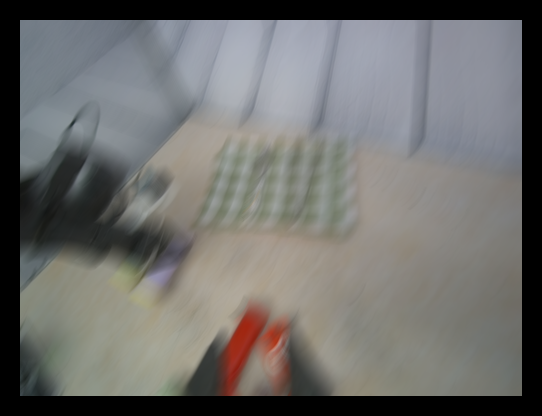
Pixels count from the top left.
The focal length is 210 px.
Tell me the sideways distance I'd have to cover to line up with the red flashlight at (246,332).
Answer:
15 millimeters left
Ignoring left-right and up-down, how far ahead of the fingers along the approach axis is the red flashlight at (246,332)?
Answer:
roughly 149 millimeters
